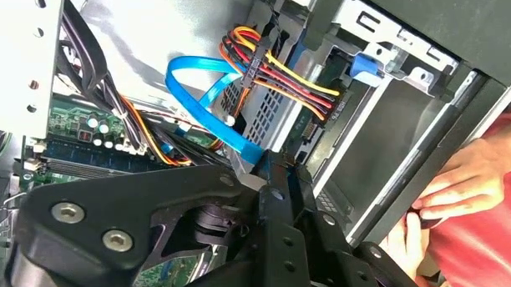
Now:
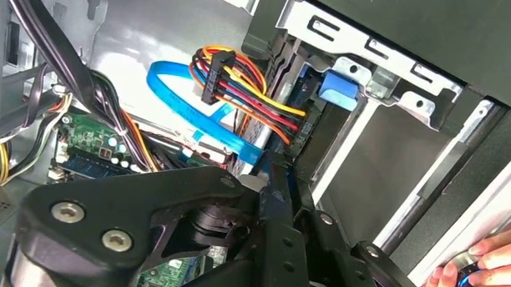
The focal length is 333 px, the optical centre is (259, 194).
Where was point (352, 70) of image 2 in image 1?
[378, 53]
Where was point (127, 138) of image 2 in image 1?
[127, 121]
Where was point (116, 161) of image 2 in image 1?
[99, 143]
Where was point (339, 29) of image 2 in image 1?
[379, 22]
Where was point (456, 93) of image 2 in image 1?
[453, 68]
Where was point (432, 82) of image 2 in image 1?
[439, 60]
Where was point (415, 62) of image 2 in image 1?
[430, 46]
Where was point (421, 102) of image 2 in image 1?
[424, 74]
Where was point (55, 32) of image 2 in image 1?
[79, 23]
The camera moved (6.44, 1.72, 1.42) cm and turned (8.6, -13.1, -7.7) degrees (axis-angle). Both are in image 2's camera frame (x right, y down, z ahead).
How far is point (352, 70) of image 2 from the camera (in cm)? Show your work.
In image 1: (378, 53)
Lens distortion: small
Without the rotation = (378, 53) rotated by (-8.6, 13.1, 7.7) degrees = (481, 119)
Shift in x = 481 - 352 = 129 px
Pixels from centre = 481 - 259 = 222 px
Depth = (focal length * move right - pixels from centre * move ahead) / shift = (333 * 6.44 - 222 * 1.42) / 129 = (2144.52 - 315.24) / 129 = 1829.28 / 129 = 14.2 cm
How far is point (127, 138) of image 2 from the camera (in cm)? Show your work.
In image 1: (127, 121)
Lens distortion: small
Without the rotation = (127, 121) rotated by (-8.6, 13.1, 7.7) degrees = (218, 164)
Shift in x = 218 - 127 = 91 px
Pixels from centre = 218 - 259 = -41 px
Depth = (focal length * move right - pixels from centre * move ahead) / shift = (333 * 6.44 - (-41) * 1.42) / 91 = (2144.52 - (-58.22)) / 91 = 2202.74 / 91 = 24.2 cm
